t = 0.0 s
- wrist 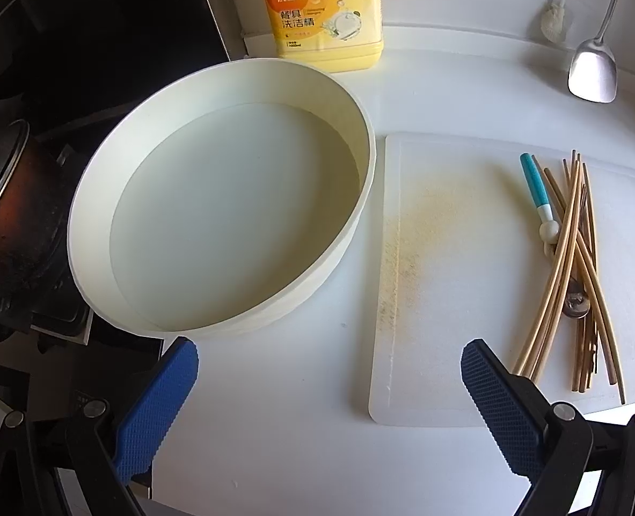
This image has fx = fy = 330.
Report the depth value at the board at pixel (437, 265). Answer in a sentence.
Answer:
The board at pixel (437, 265) sits about 25.3 centimeters away.
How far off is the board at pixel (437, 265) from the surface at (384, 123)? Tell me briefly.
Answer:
roughly 17.7 centimeters
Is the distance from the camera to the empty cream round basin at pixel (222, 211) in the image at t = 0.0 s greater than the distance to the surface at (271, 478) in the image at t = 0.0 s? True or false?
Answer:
True.
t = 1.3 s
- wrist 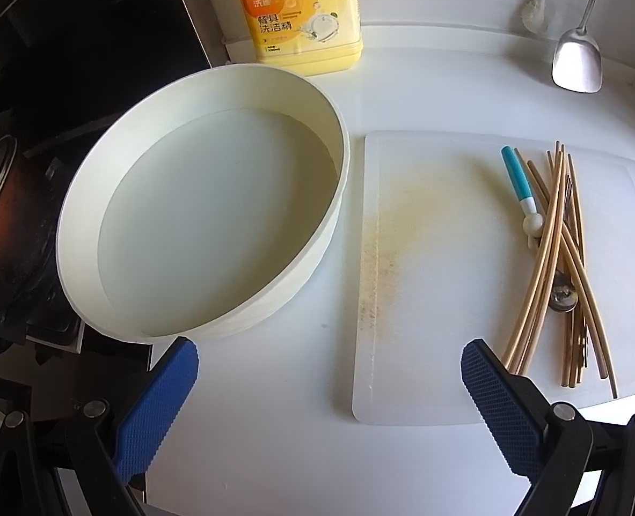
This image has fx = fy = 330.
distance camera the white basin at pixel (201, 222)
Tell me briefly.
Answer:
About 28.8 centimeters.
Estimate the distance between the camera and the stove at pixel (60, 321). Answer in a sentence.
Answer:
It's 29.2 centimeters away.
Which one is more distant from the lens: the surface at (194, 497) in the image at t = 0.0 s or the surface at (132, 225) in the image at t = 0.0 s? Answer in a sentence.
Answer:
The surface at (132, 225) in the image at t = 0.0 s sits farther back.
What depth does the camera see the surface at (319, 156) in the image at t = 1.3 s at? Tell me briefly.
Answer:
Approximately 30.0 centimeters.
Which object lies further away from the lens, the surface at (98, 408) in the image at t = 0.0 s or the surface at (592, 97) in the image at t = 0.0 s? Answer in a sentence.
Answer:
It's the surface at (592, 97) in the image at t = 0.0 s.
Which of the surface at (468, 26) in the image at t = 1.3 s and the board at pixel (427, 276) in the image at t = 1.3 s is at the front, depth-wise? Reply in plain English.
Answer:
The board at pixel (427, 276) in the image at t = 1.3 s, it seems.
